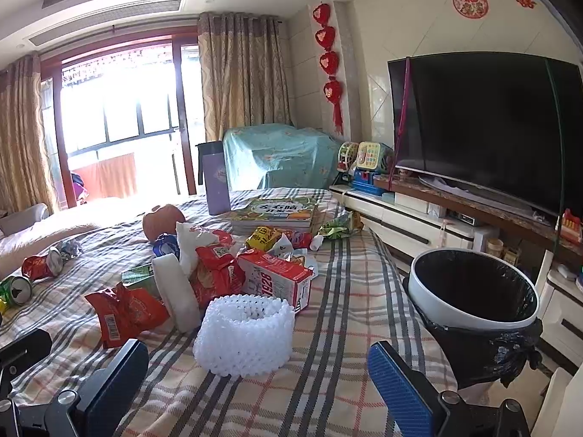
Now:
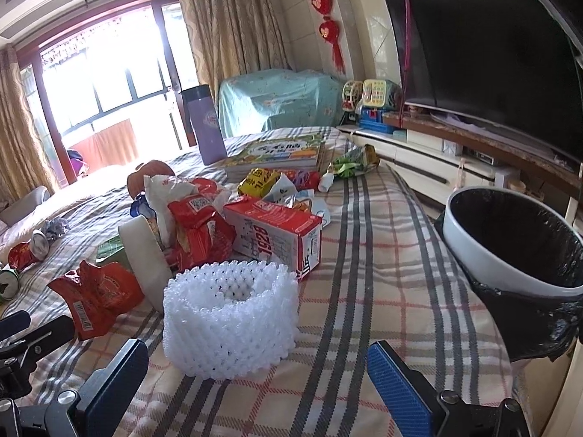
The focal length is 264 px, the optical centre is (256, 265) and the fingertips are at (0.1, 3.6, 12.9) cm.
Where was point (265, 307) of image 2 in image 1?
[274, 325]
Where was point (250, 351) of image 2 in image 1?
[261, 354]
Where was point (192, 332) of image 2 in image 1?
[226, 336]
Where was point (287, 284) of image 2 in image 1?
[288, 312]
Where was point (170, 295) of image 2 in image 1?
[211, 311]
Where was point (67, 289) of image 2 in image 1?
[103, 303]
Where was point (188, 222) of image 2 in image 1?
[212, 265]
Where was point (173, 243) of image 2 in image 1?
[193, 279]
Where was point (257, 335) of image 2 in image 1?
[268, 342]
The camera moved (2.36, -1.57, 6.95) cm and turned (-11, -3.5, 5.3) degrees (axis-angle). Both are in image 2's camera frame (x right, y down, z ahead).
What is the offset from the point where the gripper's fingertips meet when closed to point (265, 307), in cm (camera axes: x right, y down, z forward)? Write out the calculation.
Same point in image 1: (274, 325)
Lens distortion: small
With the camera's turn undone = (274, 325) rotated by (11, 3.5, -5.3) degrees = (293, 271)
Disparity in y = 271 - 307 = -36 px
Pixels from centre = 271 - 265 = 6 px
Depth = (focal length * move down - pixels from centre * move ahead) / disparity = (264 * (-1.57) - 6 * 6.95) / (-36) = (-414.48 - 41.7) / (-36) = -456.18 / (-36) = 12.7 cm
Right of the camera = (x - centre x) * depth / focal length = (265 - 256) * 12.7 / 264 = 0.4 cm
Down from the camera = (y - centre y) * depth / focal length = (307 - 265) * 12.7 / 264 = 2.0 cm
From the fingertips = (right, down, depth) - fingertips = (0.4, 2.0, 12.7) - (0.1, 3.6, 12.9) = (0.3, -1.6, -0.2) cm
Between the fingers? maybe
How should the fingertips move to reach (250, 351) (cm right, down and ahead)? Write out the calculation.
Same point in image 1: (261, 354)
Lens distortion: small
With the camera's turn undone = (261, 354) rotated by (11, 3.5, -5.3) degrees = (282, 299)
Disparity in y = 299 - 351 = -52 px
Pixels from centre = 299 - 265 = 34 px
Depth = (focal length * move down - pixels from centre * move ahead) / disparity = (264 * (-1.57) - 34 * 6.95) / (-52) = (-414.48 - 236.3) / (-52) = -650.78 / (-52) = 12.5 cm
Right of the camera = (x - centre x) * depth / focal length = (250 - 256) * 12.5 / 264 = -0.3 cm
Down from the camera = (y - centre y) * depth / focal length = (351 - 265) * 12.5 / 264 = 4.1 cm
From the fingertips = (right, down, depth) - fingertips = (-0.3, 4.1, 12.5) - (0.1, 3.6, 12.9) = (-0.4, 0.5, -0.4) cm
Between the fingers? yes
